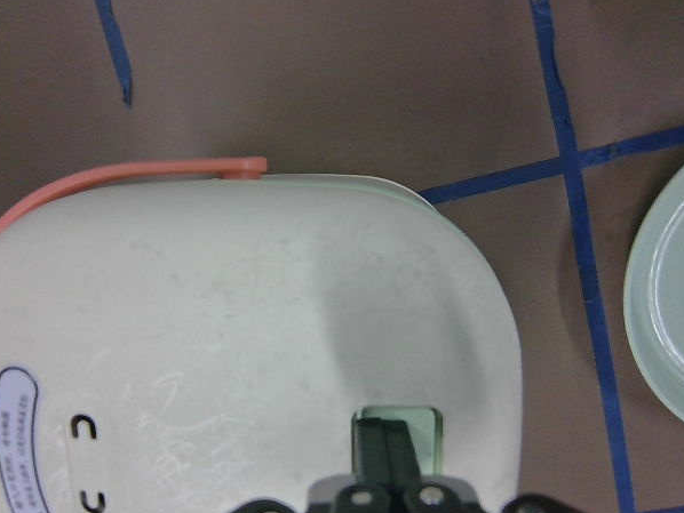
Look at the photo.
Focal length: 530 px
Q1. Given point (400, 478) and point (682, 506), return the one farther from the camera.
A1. Point (682, 506).

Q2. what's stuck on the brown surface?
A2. Strips of blue tape are stuck on it.

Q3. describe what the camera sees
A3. A white case-like object with a reddish-orange handle sits on a brown surface marked with blue tape, with part of a pale green round dish at the right and the dark gripper at the bottom.

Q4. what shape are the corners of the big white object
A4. rounded

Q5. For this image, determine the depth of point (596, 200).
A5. Approximately 308 millimeters.

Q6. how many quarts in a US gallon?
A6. There are 4 quarts in a US gallon.

